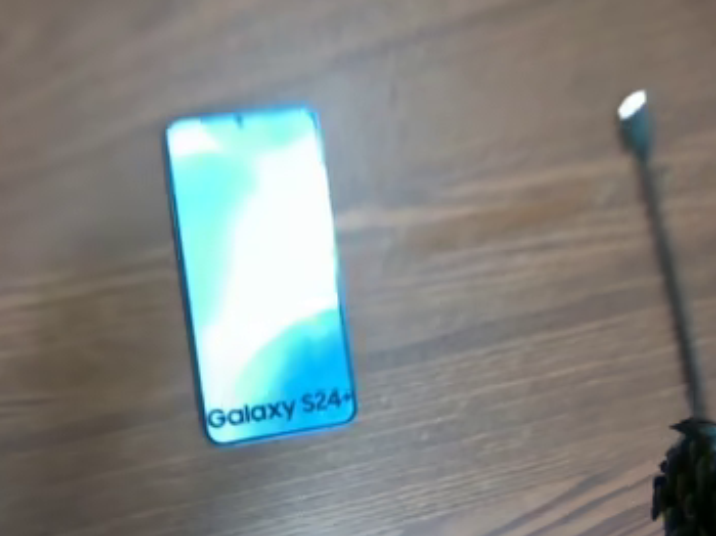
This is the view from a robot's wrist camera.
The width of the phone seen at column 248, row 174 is 8 cm.
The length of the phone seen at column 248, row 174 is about 16 cm.
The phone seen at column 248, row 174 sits 33 cm from the camera.
